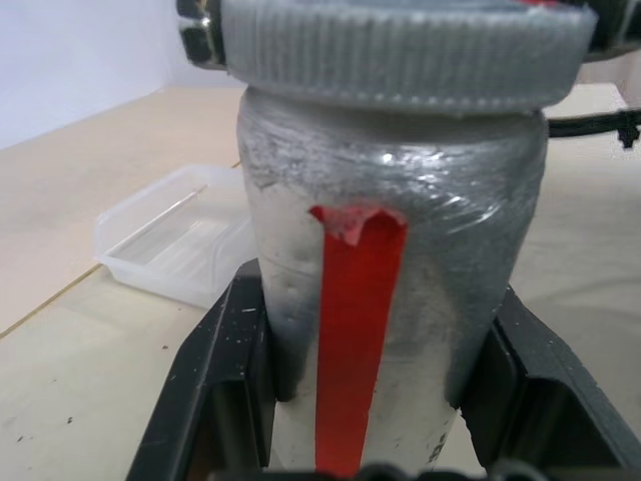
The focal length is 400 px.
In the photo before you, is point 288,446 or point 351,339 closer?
point 351,339

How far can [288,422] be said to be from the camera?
83 millimetres

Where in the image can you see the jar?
(386, 282)

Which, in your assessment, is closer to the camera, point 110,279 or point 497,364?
point 497,364

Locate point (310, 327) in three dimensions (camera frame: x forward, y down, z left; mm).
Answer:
(63, 14, 2)

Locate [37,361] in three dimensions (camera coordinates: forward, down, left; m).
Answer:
(0.210, 0.065, 0.154)

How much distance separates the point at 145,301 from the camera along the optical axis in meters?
0.246

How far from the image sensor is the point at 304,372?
7.0 centimetres

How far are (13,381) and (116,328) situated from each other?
2.08 inches

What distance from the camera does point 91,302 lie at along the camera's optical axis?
251mm

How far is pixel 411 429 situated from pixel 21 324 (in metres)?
0.260

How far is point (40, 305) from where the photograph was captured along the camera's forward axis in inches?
9.90

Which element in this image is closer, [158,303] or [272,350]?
[272,350]

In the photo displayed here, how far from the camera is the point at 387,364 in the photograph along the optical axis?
63 mm

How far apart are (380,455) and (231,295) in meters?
0.043

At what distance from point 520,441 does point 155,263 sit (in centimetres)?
26.0

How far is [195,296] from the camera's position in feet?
0.771

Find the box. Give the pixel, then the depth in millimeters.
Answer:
(175,235), 302 millimeters

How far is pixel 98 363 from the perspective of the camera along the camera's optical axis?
0.206 m
